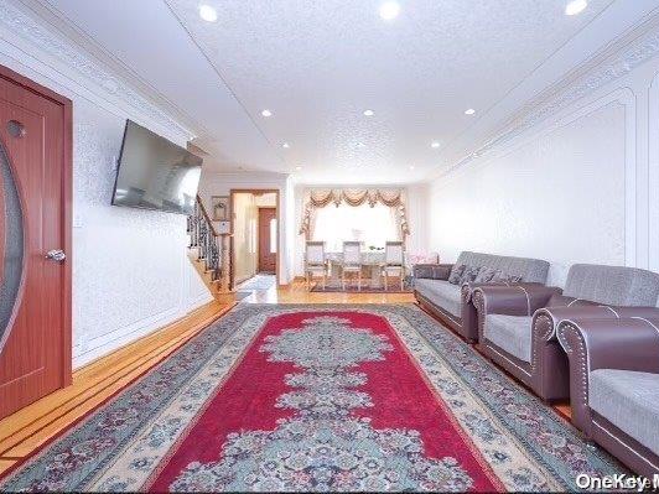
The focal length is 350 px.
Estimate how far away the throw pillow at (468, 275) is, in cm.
519.9
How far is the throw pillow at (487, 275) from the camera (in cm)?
463.9
